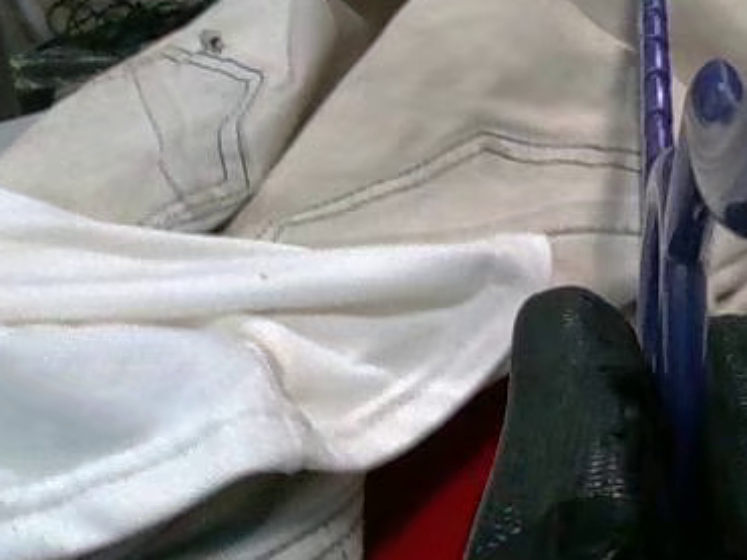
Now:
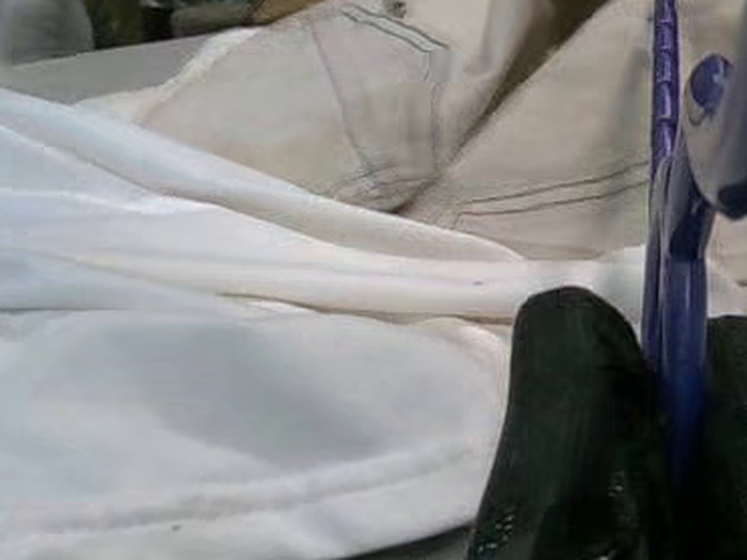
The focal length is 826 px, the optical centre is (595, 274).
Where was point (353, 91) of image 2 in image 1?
[167, 126]
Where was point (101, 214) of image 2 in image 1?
out of view
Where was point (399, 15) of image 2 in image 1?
[216, 49]
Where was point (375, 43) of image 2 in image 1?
[194, 79]
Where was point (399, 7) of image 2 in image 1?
[216, 42]
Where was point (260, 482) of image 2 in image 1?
[26, 488]
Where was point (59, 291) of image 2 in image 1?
out of view
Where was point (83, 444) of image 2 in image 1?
out of view
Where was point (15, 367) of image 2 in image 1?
out of view
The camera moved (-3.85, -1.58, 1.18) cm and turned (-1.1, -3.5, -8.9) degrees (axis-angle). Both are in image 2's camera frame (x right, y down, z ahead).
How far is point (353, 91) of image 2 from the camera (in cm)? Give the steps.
Match in image 1: (167, 126)
Lens distortion: small
Corrected for the turn = (167, 126) rotated by (1.1, 3.5, 8.9) degrees = (255, 55)
Disparity in x = 255 - 353 = -98 px
Pixels from centre = 255 - 595 = -340 px
Depth = (focal length · move right - pixels from centre · move ahead) / disparity = (826 · (-3.85) - (-340) · 1.18) / (-98) = (-3180.1 - (-401.2)) / (-98) = -2778.9 / (-98) = 28.4 cm
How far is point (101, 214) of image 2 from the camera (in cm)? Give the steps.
Match in image 1: out of view, so can't triangulate
Estimated depth ≈ 18.3 cm
